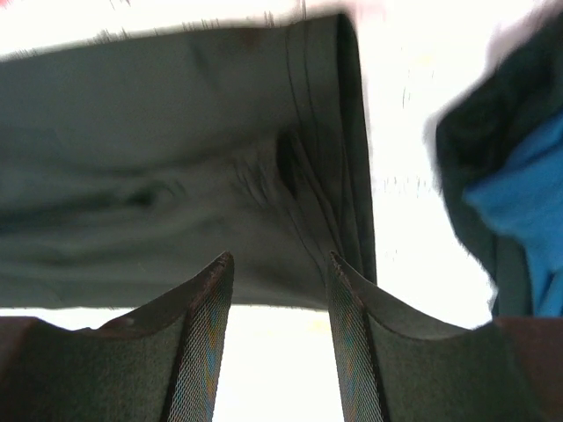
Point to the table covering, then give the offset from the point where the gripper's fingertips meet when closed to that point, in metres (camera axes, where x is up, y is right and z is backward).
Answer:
(399,131), offset (0.056, 0.054, -0.004)

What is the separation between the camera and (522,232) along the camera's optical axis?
0.12 m

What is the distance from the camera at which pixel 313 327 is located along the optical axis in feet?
0.77

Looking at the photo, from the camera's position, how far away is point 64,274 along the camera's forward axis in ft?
0.81

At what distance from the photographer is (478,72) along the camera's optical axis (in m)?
0.13

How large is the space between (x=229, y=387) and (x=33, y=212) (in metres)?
0.21

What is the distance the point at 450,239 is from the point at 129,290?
0.21 m

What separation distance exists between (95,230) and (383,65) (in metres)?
0.19

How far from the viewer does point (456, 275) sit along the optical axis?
0.611 feet

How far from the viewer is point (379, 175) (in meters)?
0.17

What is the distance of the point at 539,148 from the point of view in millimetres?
109

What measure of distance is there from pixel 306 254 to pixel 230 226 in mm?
46

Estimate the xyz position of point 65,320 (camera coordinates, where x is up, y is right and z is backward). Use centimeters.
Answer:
(-9.0, -18.5, -29.2)

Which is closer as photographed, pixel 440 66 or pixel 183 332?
pixel 183 332

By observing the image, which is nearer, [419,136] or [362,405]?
[362,405]

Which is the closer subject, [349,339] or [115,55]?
[349,339]

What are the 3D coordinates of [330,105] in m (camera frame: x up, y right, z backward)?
(0.048, 0.021, -0.152)

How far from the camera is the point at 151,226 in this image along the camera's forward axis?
0.20 metres
